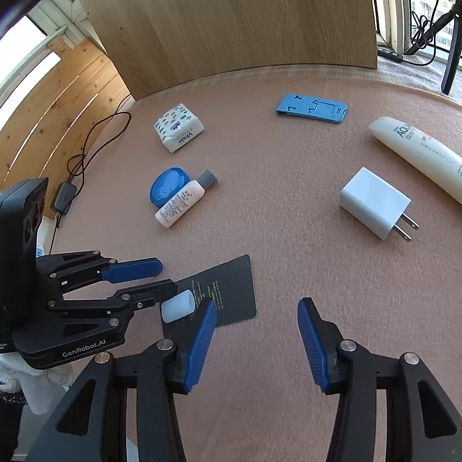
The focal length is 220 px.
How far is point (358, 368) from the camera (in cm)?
6.2
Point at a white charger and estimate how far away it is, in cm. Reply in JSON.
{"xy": [372, 202], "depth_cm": 13.7}
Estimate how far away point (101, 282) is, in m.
0.230
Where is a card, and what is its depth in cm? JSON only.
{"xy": [229, 288], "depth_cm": 17.5}
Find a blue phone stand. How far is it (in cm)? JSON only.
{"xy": [311, 108], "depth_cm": 20.5}
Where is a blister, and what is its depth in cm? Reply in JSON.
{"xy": [178, 305], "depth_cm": 17.5}
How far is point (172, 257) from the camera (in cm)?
20.3
